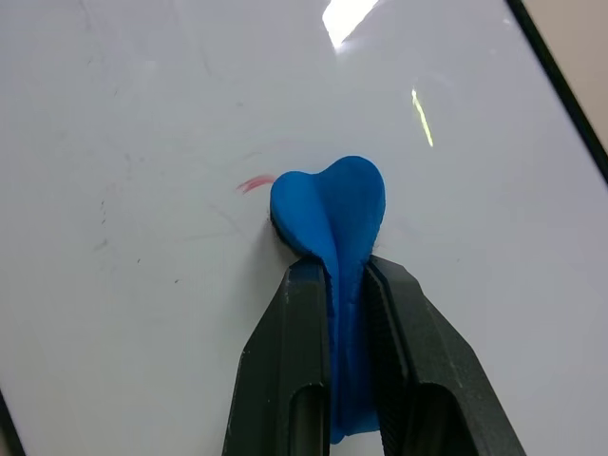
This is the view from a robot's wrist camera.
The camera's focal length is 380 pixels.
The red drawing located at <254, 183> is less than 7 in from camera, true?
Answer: Yes.
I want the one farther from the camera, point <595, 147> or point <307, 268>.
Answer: Point <595, 147>.
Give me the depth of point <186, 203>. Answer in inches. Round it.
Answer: 5 in.
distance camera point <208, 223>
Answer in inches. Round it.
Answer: 5 in.
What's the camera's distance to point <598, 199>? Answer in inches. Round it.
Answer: 5 in.
